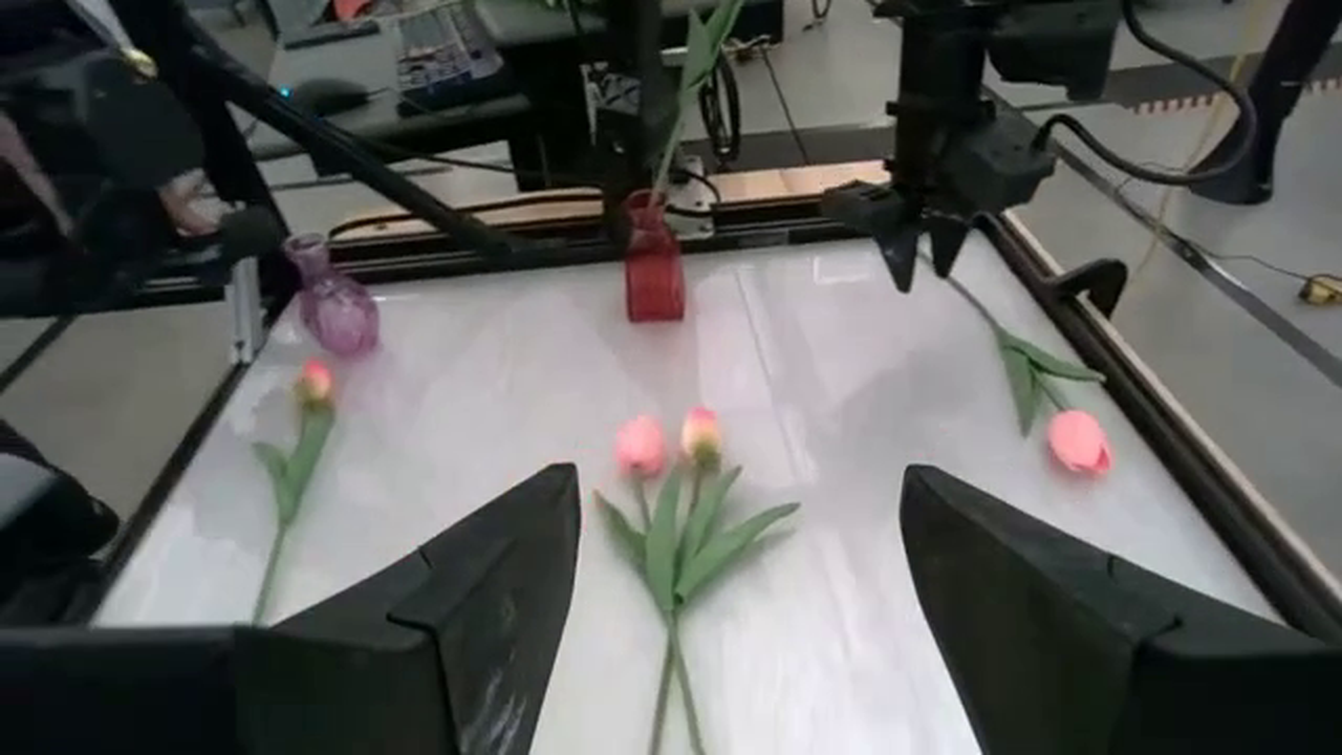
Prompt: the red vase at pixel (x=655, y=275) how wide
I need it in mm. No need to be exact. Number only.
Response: 50

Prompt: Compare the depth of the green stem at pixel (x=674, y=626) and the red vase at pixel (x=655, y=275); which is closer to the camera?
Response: green stem

